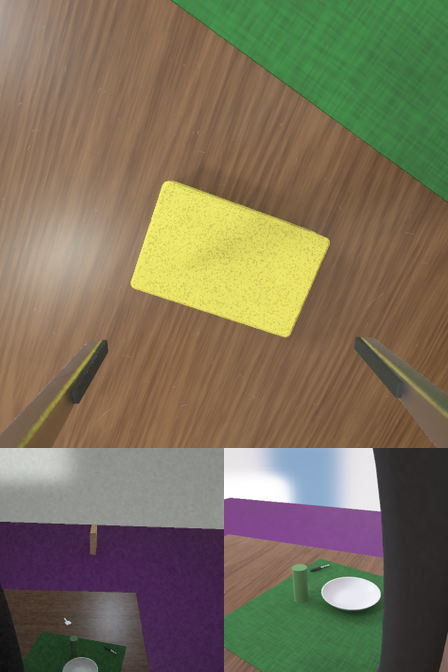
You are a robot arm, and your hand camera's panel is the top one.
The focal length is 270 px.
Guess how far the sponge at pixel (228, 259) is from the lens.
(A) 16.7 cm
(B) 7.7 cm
(A) 16.7 cm
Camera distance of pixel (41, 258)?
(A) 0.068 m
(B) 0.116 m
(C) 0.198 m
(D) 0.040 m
(C) 0.198 m
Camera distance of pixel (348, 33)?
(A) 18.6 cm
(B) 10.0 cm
(A) 18.6 cm
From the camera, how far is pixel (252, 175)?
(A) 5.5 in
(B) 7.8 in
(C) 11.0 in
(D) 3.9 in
(B) 7.8 in
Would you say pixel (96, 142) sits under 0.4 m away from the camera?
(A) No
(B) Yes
(B) Yes
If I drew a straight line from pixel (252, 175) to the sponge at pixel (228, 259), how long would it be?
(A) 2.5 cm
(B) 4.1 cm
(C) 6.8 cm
(C) 6.8 cm
